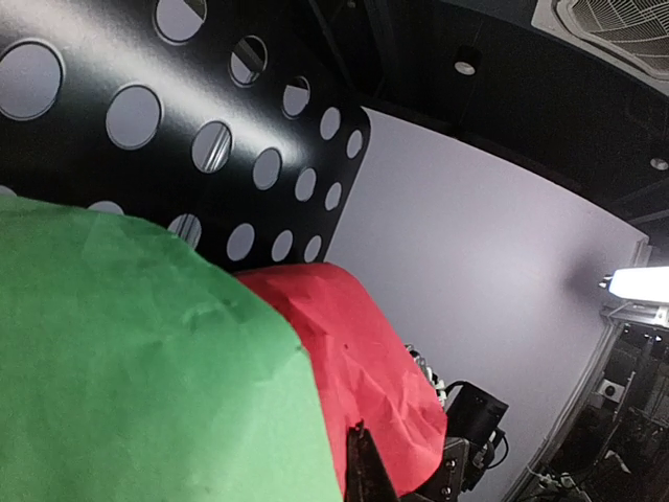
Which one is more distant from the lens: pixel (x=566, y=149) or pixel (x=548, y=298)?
Pixel (x=566, y=149)
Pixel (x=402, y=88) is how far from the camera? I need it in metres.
3.14 metres
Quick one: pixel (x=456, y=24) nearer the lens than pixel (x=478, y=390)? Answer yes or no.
No
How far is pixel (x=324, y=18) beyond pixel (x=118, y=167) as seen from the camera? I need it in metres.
2.28 metres
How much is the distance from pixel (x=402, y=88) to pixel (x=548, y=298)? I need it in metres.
3.06 metres
